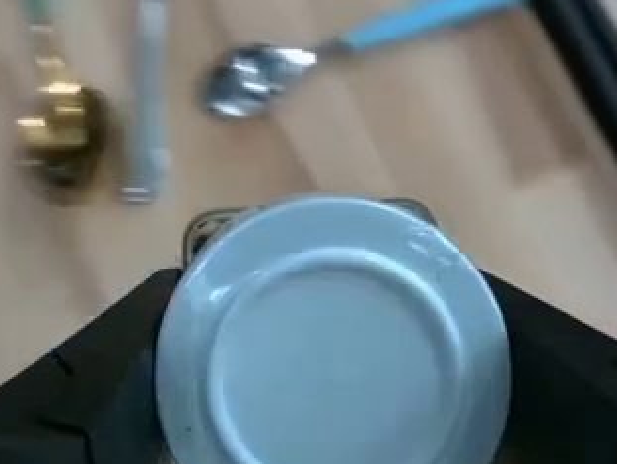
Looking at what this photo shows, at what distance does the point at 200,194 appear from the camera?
0.279m

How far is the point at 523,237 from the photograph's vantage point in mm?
286

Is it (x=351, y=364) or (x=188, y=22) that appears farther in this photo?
(x=188, y=22)

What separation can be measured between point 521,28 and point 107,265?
0.704 feet

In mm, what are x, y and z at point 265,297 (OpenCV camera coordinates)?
(-5, 8, 78)

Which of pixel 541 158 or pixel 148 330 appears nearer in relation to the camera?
pixel 148 330

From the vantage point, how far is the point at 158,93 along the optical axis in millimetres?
283

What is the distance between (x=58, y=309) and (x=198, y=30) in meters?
0.138

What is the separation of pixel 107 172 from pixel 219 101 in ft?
0.192

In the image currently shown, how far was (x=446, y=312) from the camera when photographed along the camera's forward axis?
0.257 feet

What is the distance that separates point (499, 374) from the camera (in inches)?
3.21

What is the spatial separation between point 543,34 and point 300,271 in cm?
26.2

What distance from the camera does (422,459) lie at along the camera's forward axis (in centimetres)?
7.9

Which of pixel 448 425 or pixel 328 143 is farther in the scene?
pixel 328 143

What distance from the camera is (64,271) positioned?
0.887 feet

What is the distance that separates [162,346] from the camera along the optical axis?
3.20 inches

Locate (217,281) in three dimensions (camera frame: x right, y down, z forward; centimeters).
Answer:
(-1.1, 0.6, 7.9)

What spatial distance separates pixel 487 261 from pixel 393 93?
8.5cm

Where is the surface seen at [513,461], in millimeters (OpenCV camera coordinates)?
(29, 32, 94)

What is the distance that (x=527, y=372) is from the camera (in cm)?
8.7
